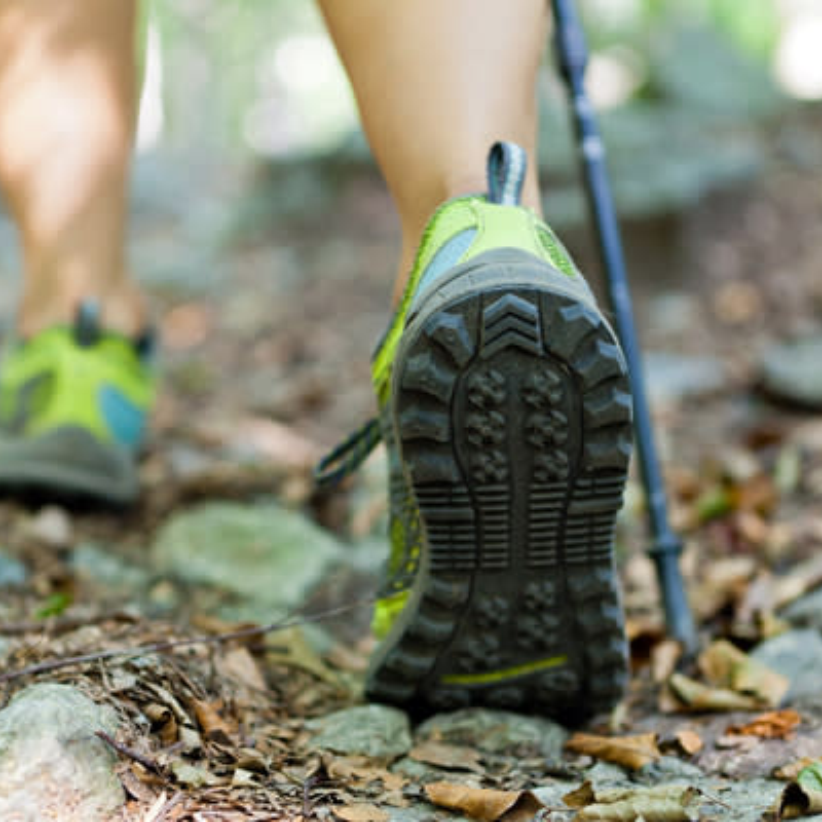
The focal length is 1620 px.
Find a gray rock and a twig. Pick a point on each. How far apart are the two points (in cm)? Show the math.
Gray rock: pixel (247, 551), depth ≈ 101.7 cm
Twig: pixel (83, 658), depth ≈ 67.6 cm
Gap across the image ≈ 5.4 cm
Depth gap = 101.7 - 67.6 = 34.1 cm
Straight-line distance = √(gap across the image² + depth gap²) = √(5.4² + 34.1²) = 34.5 cm
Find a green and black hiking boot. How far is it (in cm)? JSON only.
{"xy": [498, 469], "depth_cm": 67.7}
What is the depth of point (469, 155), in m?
0.718
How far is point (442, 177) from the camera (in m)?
0.720
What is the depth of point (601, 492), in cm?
68.4
